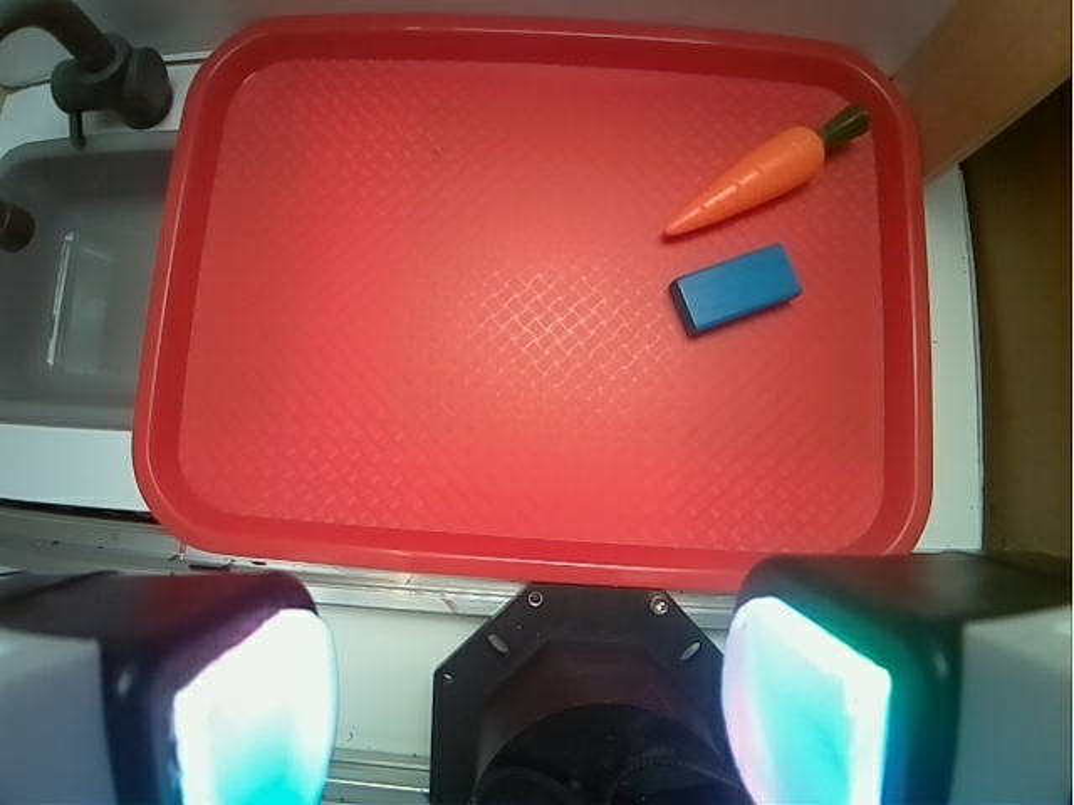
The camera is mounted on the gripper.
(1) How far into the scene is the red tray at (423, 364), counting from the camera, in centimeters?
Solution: Approximately 29.6 cm
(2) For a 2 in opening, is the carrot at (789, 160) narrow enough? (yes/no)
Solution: Yes
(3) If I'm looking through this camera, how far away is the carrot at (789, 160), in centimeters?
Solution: Approximately 28.4 cm
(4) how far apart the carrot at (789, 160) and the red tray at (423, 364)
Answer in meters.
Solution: Approximately 0.223 m
